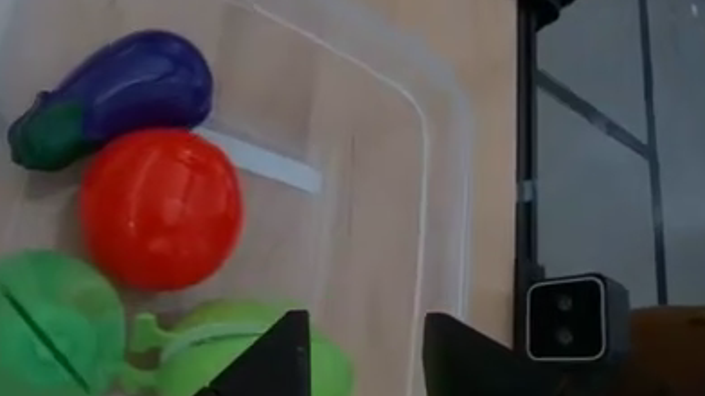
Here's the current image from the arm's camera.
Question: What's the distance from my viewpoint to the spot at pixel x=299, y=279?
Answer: About 25.0 cm.

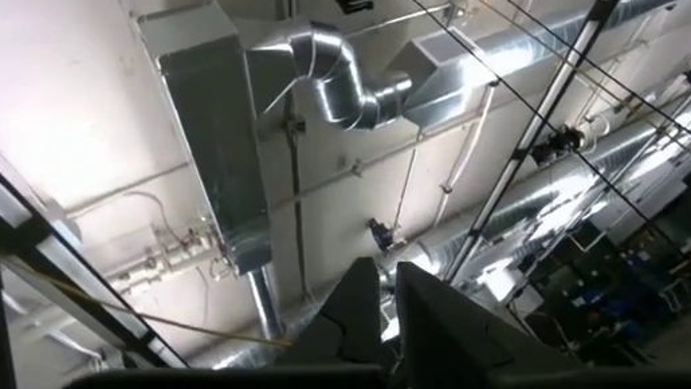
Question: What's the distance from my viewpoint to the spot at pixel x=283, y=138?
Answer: About 275.0 cm.

